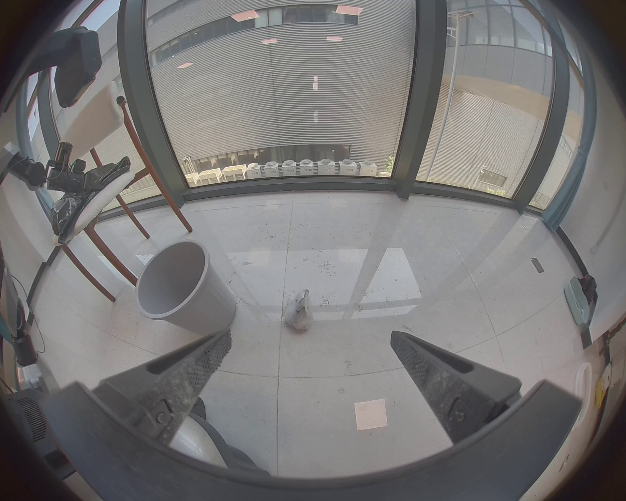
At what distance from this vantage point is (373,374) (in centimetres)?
39.7

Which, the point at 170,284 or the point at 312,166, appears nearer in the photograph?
the point at 170,284

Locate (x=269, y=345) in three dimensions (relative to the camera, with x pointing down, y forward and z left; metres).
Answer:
(0.278, 0.457, 0.133)

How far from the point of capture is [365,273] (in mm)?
620

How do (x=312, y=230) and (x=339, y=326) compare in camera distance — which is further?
(x=312, y=230)

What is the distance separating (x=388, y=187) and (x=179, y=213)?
1202 mm

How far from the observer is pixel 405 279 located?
0.595m

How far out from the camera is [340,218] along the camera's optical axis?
83.2 centimetres

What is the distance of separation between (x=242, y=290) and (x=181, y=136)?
101.9cm

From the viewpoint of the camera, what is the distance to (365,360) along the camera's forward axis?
425mm

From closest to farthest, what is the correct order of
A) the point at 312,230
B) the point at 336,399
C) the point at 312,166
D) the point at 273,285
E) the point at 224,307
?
the point at 336,399
the point at 224,307
the point at 273,285
the point at 312,230
the point at 312,166

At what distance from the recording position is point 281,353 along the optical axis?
444 mm

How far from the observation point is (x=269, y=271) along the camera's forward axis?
0.631 m

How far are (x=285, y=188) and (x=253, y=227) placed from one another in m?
0.354

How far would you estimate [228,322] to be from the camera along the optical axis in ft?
1.590

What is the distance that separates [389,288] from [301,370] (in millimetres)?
405

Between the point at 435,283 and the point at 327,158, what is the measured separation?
2.864 feet

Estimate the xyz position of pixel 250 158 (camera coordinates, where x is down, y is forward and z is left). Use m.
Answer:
(-0.576, 0.905, 0.379)

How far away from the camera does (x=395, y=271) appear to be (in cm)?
61.9

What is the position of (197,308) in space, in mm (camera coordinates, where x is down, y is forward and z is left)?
(127, 327, 264)

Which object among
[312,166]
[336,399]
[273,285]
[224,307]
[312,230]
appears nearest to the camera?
[336,399]

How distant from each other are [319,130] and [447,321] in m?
1.071

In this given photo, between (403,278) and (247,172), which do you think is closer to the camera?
(403,278)
